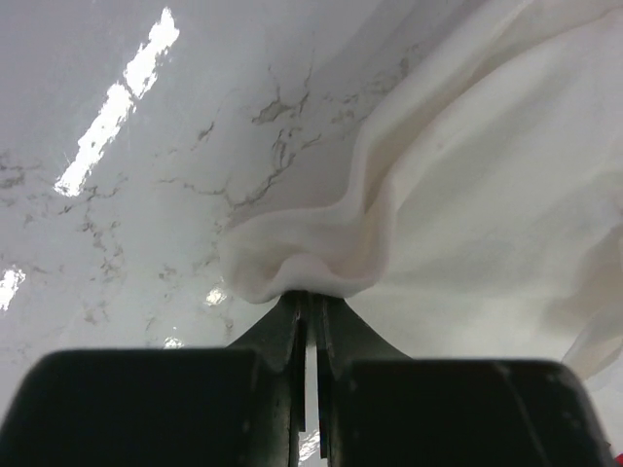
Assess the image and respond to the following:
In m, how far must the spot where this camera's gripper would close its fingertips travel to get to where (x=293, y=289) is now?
0.03

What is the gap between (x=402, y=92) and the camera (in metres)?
0.12

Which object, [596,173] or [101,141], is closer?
[101,141]

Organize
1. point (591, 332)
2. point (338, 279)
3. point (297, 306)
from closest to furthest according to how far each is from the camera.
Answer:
1. point (297, 306)
2. point (338, 279)
3. point (591, 332)

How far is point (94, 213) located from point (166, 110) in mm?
43

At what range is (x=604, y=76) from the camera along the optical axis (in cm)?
12.9

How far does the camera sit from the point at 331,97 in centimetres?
12.4

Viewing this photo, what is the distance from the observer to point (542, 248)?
160mm

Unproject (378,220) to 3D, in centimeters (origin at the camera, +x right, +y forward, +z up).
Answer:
(2.2, 13.8, 0.5)

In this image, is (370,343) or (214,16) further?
(214,16)

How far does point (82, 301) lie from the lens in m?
0.14

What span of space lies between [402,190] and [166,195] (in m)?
0.08

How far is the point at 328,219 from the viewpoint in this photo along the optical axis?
13.4 centimetres

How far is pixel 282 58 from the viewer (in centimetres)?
11.6

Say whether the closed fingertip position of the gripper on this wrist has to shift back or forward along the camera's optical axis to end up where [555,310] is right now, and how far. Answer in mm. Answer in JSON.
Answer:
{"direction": "forward", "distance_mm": 28}

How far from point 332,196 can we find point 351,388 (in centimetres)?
11.0

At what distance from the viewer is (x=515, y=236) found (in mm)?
156

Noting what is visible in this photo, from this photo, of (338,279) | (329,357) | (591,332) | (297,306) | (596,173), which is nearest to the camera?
(329,357)

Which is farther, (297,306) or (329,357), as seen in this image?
(297,306)

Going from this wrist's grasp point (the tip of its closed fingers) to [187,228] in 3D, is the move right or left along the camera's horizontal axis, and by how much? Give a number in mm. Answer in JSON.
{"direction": "left", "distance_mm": 44}

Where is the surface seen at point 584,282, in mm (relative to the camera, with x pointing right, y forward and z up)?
(122, 172, -22)

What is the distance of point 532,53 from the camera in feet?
0.40

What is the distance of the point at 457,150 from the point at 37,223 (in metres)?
0.14

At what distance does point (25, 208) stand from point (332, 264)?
102 millimetres

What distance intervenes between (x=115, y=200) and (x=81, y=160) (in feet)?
0.05

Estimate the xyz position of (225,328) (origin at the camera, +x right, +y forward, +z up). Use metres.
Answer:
(-0.038, 0.157, -0.038)

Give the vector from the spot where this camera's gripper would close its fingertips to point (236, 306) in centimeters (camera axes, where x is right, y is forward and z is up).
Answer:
(-3.1, 0.4, -1.0)
